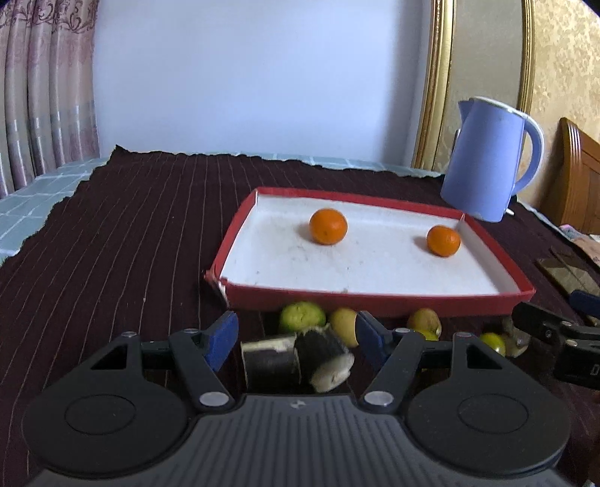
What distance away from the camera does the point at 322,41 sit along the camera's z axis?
695 millimetres

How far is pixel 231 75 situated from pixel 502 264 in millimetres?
896

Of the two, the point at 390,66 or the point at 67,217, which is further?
the point at 390,66

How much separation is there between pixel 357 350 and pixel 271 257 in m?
0.134

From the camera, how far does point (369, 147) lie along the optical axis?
87.6 centimetres

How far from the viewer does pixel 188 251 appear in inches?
11.28

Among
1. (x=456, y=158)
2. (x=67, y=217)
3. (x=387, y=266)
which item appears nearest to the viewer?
(x=387, y=266)

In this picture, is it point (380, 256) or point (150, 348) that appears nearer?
point (150, 348)

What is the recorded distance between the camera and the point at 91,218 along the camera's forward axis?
327 mm

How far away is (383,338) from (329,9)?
0.948m

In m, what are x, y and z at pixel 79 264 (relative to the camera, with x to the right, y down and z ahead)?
(-0.242, 0.016, 0.242)

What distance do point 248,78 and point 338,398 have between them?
3.076 feet

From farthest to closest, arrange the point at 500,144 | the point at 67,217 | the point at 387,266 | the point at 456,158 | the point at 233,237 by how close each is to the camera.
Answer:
1. the point at 456,158
2. the point at 500,144
3. the point at 67,217
4. the point at 387,266
5. the point at 233,237

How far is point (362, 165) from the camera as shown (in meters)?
0.654

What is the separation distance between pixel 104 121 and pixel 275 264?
1072 millimetres

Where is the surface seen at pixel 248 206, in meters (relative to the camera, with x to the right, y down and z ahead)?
(-0.059, -0.051, 0.326)

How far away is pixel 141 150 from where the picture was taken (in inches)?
35.70

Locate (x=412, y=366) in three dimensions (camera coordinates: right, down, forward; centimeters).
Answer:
(3.4, 3.5, 7.3)

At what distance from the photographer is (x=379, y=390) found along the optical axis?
6.3cm

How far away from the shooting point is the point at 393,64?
0.713m

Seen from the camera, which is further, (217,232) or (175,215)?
(175,215)

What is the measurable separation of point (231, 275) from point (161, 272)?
0.075 metres

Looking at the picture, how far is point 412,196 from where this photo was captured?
497 millimetres
